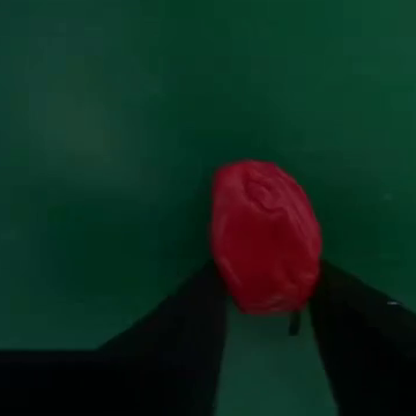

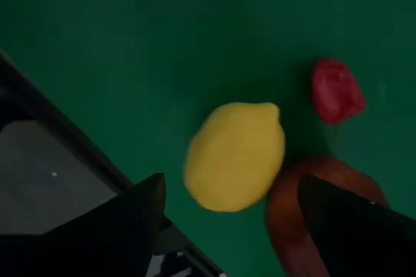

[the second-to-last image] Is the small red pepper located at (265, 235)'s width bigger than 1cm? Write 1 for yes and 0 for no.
1
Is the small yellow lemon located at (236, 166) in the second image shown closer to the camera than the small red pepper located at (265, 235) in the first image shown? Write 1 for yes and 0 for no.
0
